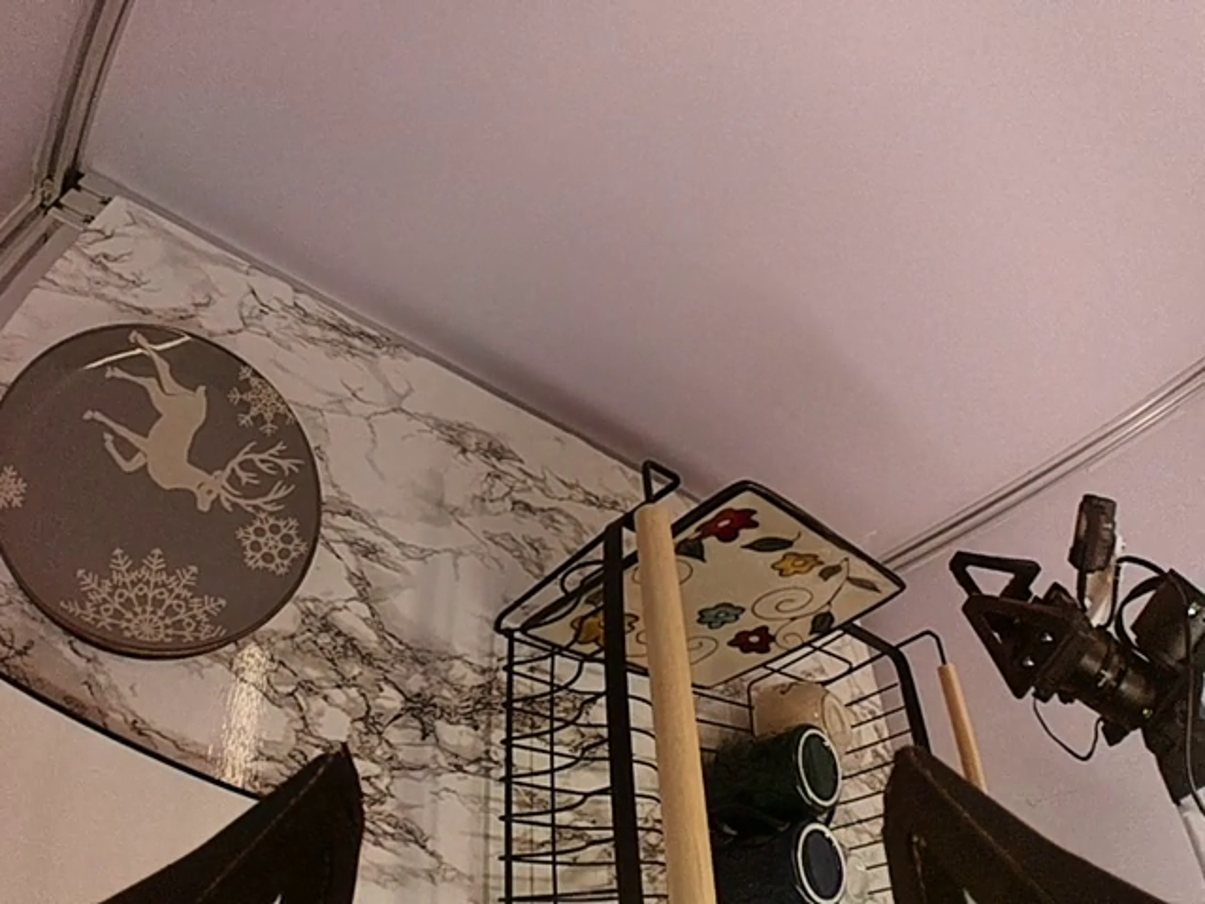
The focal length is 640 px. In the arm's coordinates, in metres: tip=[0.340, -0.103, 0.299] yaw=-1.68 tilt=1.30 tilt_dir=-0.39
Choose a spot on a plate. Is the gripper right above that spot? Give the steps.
Plate: at (160, 498)
Where the gripper would land: (232, 849)
Error right in the picture ≈ -0.103 m
Error up in the picture ≈ 0.172 m
Picture right, in the arm's axes = (cos(yaw), sin(yaw)) = (cos(-1.68), sin(-1.68)) = (-0.109, -0.994)
Picture up, in the arm's axes = (-sin(yaw), cos(yaw)) = (0.994, -0.109)
Move = error right × picture right + error up × picture up = -0.103 × (-0.109, -0.994) + 0.172 × (0.994, -0.109) = (0.182, 0.084) m
New position = tip + move = (0.340, -0.103) + (0.182, 0.084) = (0.522, -0.019) m
Distance to move = √(0.182² + 0.084²) = 0.200 m
Lined up (within 0.02 m)? 0.200 ≥ 0.02, so no
